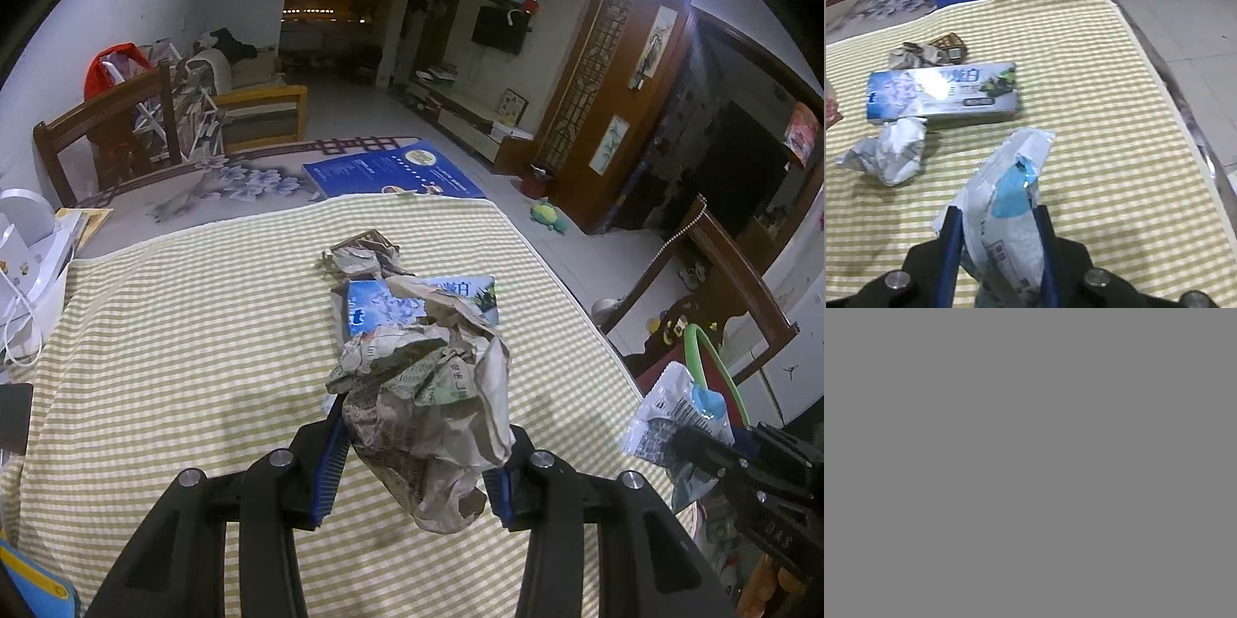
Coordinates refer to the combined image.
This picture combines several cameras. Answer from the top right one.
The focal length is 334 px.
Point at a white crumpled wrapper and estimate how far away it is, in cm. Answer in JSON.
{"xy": [892, 153], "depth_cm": 28.0}
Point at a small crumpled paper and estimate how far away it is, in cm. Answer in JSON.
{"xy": [927, 53], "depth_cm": 34.5}
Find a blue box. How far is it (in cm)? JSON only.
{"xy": [943, 93], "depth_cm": 31.0}
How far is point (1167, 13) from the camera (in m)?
1.631
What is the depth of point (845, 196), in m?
0.316
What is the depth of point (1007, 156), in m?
0.126
